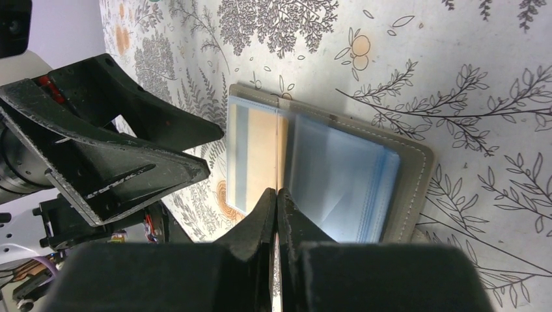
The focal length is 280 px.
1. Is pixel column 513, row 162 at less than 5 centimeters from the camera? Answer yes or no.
no
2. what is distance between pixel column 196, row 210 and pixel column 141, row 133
132 millimeters
